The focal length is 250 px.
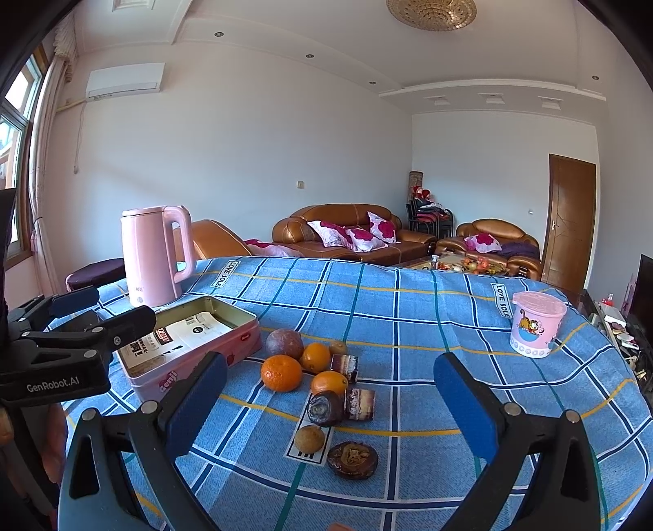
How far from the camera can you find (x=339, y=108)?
289.8 centimetres

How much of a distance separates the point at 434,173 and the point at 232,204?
3.483 m

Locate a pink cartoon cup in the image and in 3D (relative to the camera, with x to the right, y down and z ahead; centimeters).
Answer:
[537, 323], at (31.3, 6.3, 27.7)

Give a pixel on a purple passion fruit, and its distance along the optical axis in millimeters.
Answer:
(285, 344), 293 millimeters

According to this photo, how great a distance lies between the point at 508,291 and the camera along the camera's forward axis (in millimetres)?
439

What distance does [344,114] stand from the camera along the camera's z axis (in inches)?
116.99

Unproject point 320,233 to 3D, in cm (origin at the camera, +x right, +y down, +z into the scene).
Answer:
(-8.9, -48.8, 250.4)

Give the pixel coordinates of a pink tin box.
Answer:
(187,360)

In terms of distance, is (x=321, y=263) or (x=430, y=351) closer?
(x=430, y=351)

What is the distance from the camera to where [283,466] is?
17.0 centimetres

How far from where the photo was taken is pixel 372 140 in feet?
11.309

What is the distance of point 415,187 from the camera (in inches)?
155.00

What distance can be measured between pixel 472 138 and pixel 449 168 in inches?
28.84

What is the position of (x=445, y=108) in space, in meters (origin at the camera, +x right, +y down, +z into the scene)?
(2.055, -3.054, 3.315)

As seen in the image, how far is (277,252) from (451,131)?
3975mm

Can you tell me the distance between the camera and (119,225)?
1.624 m

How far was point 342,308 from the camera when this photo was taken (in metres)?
0.449

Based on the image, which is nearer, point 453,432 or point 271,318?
point 453,432

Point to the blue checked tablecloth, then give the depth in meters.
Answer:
(408,311), 0.441 meters

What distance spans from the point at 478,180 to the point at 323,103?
2.737 metres

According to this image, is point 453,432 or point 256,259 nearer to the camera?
point 453,432
